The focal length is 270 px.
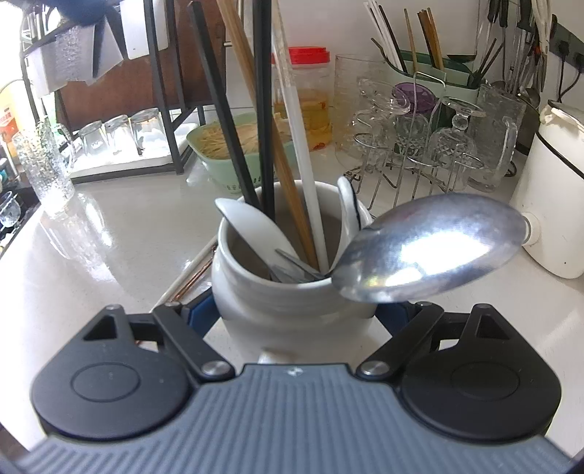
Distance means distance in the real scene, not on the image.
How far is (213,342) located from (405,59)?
48.2cm

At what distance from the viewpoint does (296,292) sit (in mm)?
86

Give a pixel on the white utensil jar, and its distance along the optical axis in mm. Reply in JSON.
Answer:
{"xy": [288, 292], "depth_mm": 86}

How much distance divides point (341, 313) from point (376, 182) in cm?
29.4

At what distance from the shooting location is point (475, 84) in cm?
33.4

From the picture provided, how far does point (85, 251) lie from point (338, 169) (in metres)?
0.37

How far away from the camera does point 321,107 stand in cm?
39.7

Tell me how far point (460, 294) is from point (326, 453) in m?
0.25

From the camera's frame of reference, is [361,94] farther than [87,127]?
No

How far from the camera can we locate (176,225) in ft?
0.99

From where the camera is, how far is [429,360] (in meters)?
0.06

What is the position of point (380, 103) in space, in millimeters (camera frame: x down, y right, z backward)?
(-138, 94, -269)

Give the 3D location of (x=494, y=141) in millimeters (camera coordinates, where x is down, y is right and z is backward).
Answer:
(-113, 262, -275)

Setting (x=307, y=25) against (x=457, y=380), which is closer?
(x=457, y=380)

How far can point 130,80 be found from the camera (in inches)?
14.07

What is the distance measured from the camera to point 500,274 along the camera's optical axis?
235 millimetres

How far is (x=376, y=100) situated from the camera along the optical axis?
270 mm

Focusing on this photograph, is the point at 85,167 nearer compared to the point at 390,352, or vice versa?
the point at 390,352
